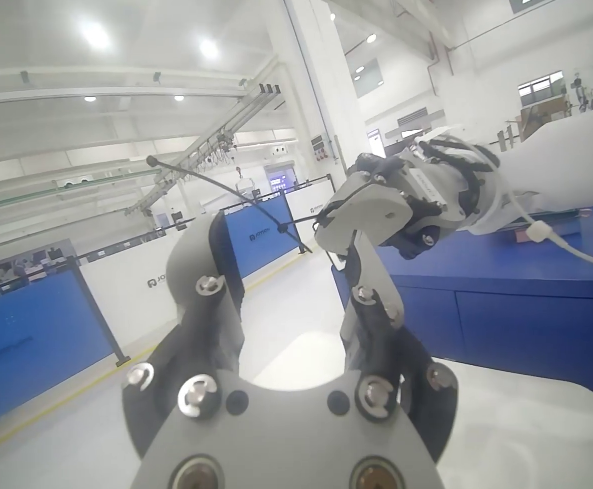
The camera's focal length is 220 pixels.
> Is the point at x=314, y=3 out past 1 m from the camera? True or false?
true
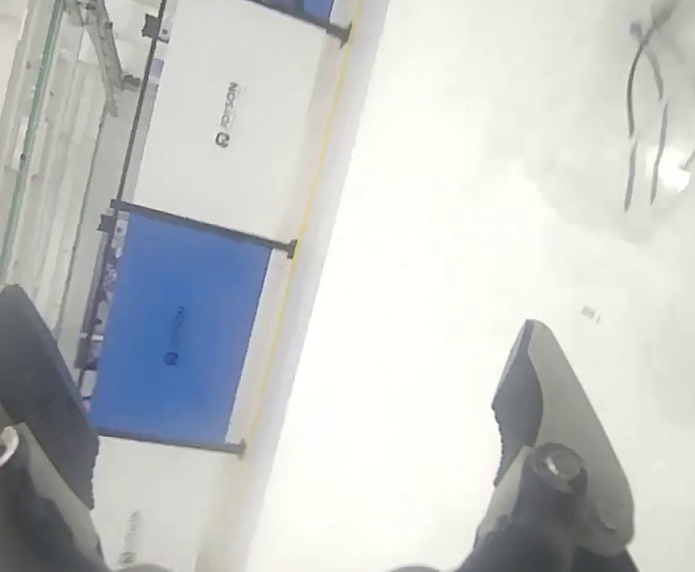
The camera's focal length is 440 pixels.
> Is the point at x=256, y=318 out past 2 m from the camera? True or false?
true
